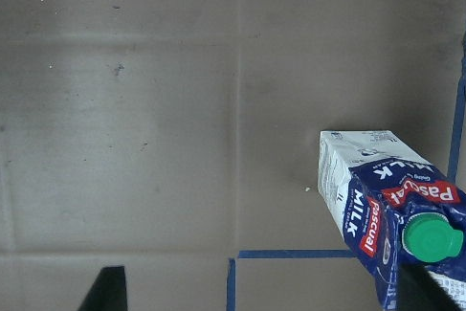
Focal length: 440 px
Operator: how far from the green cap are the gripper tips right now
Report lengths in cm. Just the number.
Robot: 17.4
